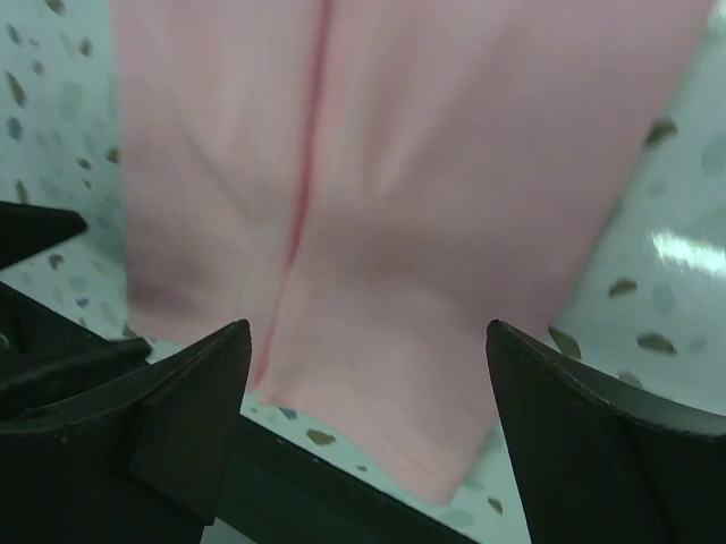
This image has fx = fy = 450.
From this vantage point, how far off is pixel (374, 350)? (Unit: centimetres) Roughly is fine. 22 cm.
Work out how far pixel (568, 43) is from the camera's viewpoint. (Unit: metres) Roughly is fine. 0.14 m.
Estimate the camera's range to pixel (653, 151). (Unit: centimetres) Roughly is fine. 14 cm.
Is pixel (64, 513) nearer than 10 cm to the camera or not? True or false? True.
